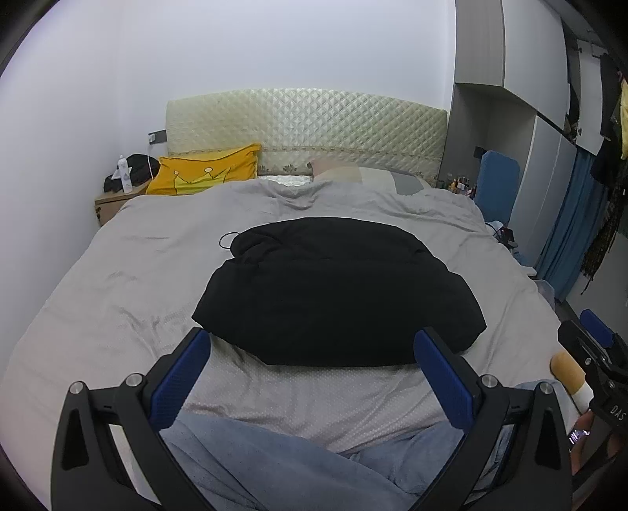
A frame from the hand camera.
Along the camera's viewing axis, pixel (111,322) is 38 centimeters out.
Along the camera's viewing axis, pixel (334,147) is 119 centimeters out.
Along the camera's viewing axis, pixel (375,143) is 118 centimeters out.
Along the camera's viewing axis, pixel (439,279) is 44 centimeters out.
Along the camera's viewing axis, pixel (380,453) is 26 centimeters out.
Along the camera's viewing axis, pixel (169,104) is 95 centimeters out.
